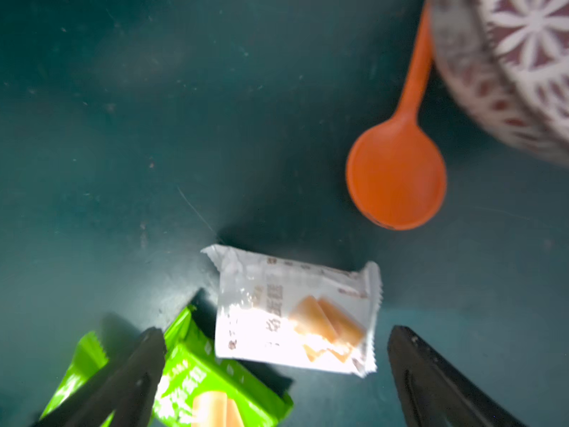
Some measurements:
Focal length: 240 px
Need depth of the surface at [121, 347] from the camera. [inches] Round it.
Maybe 5 in.

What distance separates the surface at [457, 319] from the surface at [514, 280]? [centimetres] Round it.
About 3 cm apart.

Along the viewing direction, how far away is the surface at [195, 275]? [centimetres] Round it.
13 cm.

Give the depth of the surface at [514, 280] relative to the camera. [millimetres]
Somewhere near 131 mm.

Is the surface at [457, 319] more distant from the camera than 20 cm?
No

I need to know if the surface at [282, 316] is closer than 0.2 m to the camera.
Yes

